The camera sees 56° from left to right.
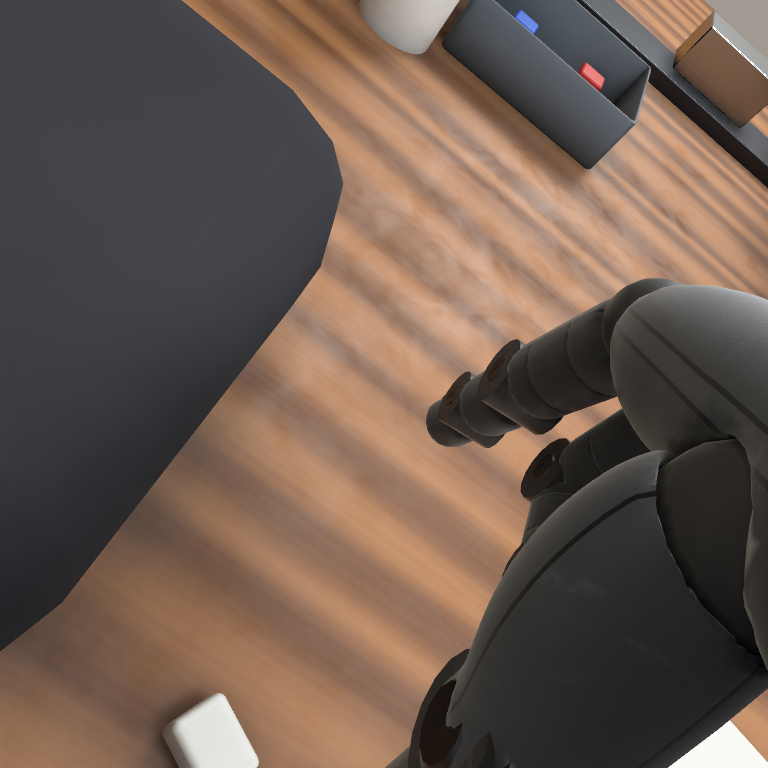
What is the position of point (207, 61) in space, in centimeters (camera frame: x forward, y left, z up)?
(25.8, 6.3, 11.5)

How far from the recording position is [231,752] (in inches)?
10.04

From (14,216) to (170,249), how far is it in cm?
4.2

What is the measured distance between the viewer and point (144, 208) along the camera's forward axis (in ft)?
0.69

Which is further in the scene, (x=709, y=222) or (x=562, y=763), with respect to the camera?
(x=709, y=222)

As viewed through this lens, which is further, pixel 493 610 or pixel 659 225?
pixel 659 225

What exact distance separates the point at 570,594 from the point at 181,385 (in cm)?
15.2

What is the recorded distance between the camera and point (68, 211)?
7.67 inches

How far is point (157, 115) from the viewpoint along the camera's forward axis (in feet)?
0.76

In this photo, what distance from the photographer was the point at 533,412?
0.17 metres

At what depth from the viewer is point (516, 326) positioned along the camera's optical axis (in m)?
0.50

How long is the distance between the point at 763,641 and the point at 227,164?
0.704 ft

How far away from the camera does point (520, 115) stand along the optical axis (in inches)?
26.23

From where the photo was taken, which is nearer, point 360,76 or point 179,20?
point 179,20

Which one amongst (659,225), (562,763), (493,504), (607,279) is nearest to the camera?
(562,763)

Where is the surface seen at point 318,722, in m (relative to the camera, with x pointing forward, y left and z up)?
(0.292, 0.026, -0.137)

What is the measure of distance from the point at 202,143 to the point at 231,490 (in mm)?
155

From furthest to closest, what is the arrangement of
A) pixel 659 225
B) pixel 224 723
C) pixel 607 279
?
pixel 659 225 > pixel 607 279 > pixel 224 723

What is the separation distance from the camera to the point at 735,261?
2.470ft

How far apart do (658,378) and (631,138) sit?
758 mm

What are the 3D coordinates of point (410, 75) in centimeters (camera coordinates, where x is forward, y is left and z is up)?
(59.8, -2.2, 25.5)

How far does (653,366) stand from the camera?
10.5cm

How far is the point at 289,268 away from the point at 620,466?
0.19 m
